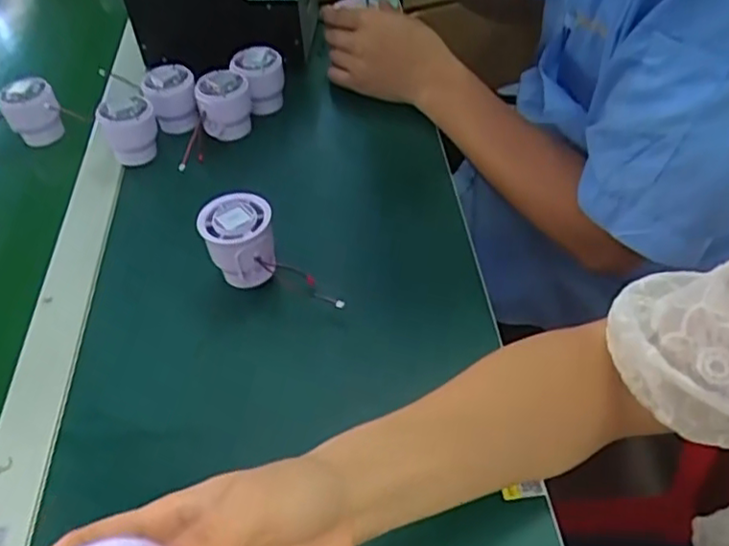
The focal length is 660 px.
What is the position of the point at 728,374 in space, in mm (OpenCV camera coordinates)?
(176, 49, 320)

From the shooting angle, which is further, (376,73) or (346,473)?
(376,73)

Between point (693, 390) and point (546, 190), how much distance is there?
27.0cm

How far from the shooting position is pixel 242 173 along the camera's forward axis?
667 mm

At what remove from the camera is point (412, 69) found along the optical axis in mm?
594

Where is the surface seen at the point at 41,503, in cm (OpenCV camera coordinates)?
(-19.2, 13.7, 39.2)

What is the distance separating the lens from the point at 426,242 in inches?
25.59

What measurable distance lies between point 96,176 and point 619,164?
1.498 feet

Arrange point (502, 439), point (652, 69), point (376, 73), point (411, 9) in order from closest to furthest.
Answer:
point (502, 439) < point (652, 69) < point (376, 73) < point (411, 9)

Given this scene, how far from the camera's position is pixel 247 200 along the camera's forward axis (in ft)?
1.606

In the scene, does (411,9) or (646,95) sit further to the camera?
(411,9)

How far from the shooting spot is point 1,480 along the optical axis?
1.333 ft

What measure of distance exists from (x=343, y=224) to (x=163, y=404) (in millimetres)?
274

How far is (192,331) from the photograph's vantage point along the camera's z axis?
49.4 cm

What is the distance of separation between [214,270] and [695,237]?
1.149ft

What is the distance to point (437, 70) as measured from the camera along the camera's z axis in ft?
1.901

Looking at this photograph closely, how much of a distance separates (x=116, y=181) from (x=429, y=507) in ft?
1.424

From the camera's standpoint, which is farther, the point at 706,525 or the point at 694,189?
the point at 706,525

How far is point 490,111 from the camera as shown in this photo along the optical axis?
0.582 m

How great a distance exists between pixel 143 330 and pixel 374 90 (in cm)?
32.7

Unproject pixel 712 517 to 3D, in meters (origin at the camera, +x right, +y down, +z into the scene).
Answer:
(0.264, 0.186, 0.502)

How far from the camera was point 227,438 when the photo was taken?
0.486 metres

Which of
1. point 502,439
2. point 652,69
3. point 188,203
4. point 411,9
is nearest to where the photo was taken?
point 502,439
